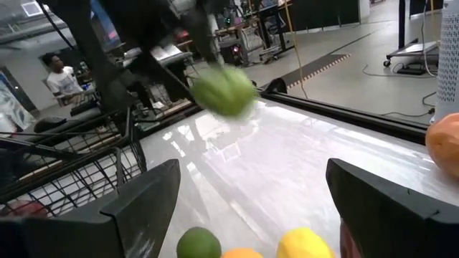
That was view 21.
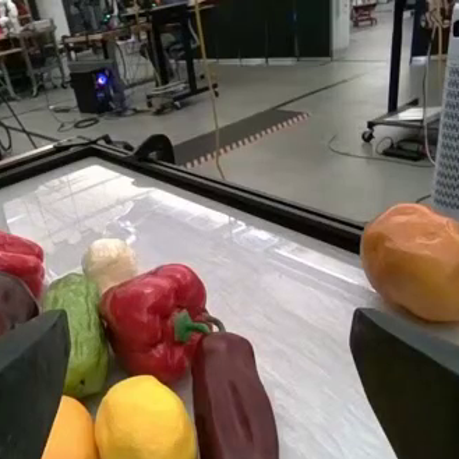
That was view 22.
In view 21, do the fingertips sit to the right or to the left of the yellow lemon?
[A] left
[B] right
[A] left
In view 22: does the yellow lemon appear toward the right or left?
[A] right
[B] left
[B] left
